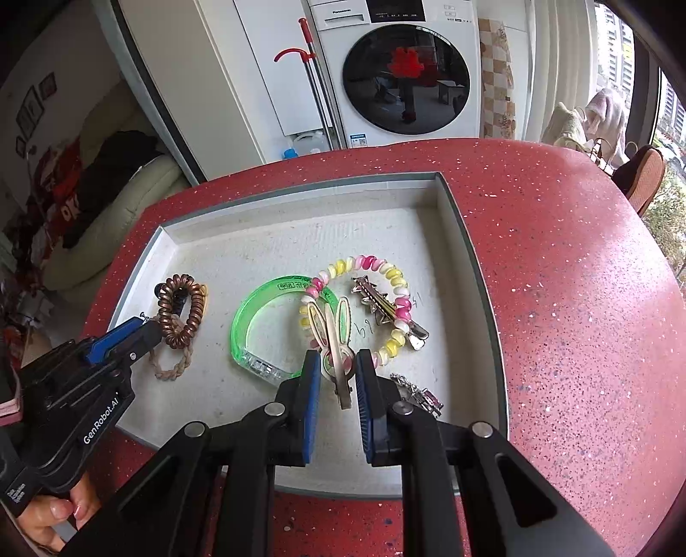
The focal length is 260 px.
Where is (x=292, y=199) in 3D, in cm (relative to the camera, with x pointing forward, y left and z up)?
(21.7, 3.8, 8.1)

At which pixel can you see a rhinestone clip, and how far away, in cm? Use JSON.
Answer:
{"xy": [422, 396], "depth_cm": 11.8}

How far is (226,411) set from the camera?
0.149 metres

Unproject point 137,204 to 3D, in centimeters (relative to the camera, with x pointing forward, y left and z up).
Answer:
(63.8, 63.8, 28.5)

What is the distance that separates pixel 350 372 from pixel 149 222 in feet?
1.353

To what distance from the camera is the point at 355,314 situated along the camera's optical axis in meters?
0.167

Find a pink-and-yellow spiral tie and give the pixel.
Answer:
(401, 294)

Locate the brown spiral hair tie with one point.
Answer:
[182,312]

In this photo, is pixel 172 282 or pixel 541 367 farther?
pixel 172 282

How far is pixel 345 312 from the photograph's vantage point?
0.149 metres

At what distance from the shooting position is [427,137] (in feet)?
3.072

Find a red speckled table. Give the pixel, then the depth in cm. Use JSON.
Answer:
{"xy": [558, 278], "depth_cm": 14.8}

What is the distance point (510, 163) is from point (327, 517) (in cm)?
36.5

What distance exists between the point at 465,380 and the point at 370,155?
0.872 ft

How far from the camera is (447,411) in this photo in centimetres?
12.3

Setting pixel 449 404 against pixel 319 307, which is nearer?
pixel 449 404

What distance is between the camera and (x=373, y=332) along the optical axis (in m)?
0.158

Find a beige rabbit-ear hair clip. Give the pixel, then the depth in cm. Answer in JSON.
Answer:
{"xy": [337, 338], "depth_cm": 13.5}

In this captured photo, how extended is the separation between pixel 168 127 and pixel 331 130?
0.653 metres

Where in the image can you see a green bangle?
(253, 325)

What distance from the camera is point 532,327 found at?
13.7cm

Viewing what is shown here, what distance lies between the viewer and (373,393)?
0.086m

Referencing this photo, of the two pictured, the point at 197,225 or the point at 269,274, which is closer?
the point at 269,274
